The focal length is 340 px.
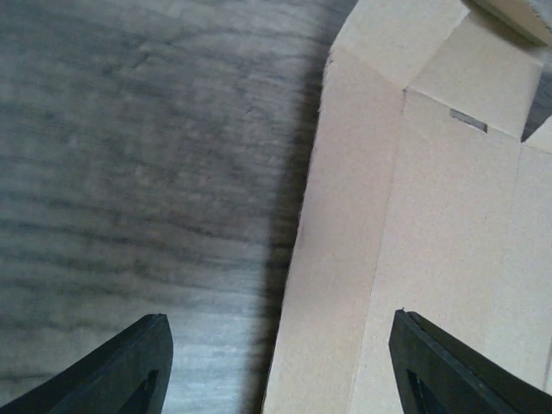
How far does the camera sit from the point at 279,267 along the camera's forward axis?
0.14m

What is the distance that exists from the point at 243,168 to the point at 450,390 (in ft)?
0.30

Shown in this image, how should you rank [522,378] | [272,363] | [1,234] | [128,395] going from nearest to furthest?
[128,395], [1,234], [272,363], [522,378]

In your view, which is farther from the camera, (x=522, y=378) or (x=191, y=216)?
(x=522, y=378)

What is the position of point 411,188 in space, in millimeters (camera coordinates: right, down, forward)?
(64, -10, 163)

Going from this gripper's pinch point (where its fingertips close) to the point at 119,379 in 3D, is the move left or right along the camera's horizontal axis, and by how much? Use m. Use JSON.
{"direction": "left", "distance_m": 0.033}

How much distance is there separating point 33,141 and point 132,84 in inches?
1.34

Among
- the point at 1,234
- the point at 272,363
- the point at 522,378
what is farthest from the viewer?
the point at 522,378

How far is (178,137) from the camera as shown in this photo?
0.12 meters

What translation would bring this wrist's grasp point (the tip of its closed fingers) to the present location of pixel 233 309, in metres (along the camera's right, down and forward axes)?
(-0.018, 0.003, 0.034)

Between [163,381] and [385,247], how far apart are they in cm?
10.9

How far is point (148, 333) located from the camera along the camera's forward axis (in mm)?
82

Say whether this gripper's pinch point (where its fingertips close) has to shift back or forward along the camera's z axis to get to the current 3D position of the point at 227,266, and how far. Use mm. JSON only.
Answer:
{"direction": "forward", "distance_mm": 32}

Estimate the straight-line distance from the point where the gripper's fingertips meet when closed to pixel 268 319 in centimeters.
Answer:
4.1

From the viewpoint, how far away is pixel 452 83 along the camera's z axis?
0.560ft

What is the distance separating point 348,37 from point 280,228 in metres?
0.09

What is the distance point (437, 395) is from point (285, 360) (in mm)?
78

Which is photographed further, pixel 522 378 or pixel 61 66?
pixel 522 378

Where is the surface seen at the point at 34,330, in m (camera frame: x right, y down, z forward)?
(-0.075, 0.037, 0.102)

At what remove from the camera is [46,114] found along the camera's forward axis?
0.330 ft

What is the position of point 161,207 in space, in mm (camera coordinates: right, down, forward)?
(-40, -1, 116)

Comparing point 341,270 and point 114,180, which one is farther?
point 341,270

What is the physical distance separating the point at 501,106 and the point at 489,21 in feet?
0.15

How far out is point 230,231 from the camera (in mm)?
126

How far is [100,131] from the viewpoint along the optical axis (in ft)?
0.35

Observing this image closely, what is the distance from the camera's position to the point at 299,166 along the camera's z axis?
137 mm

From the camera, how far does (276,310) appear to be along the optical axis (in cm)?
13.6
